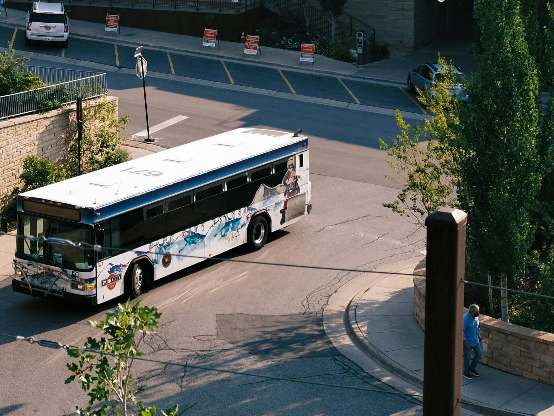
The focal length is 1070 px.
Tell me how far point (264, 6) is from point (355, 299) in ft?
96.5

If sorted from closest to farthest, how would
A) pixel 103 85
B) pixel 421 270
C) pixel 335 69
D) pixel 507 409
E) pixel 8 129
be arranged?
1. pixel 507 409
2. pixel 421 270
3. pixel 8 129
4. pixel 103 85
5. pixel 335 69

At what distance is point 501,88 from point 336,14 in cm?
2982

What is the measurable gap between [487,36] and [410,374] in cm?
584

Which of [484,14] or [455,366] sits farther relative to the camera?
[484,14]

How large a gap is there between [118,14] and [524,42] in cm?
3294

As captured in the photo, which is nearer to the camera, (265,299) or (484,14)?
(484,14)

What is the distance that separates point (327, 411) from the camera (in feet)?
56.5

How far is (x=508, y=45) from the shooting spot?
1797cm

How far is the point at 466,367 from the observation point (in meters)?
18.3

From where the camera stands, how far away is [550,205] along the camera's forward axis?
1968 centimetres

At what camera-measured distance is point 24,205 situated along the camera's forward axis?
21144 mm

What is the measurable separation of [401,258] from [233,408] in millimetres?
8361

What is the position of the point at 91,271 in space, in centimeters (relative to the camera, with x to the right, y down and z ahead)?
(-361, 123, 2061)

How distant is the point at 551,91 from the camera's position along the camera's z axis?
19285 millimetres

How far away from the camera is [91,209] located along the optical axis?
2041 cm

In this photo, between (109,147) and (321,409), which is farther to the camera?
(109,147)

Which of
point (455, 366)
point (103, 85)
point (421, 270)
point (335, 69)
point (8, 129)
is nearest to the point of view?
point (455, 366)

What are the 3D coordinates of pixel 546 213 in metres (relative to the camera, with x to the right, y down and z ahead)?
(4.76, 0.09, 19.44)

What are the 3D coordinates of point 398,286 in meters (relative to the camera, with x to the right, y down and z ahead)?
(2.56, 1.66, 22.84)

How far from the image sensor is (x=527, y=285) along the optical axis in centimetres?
2066

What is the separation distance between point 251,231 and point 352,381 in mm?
7346

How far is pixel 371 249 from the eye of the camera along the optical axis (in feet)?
82.8
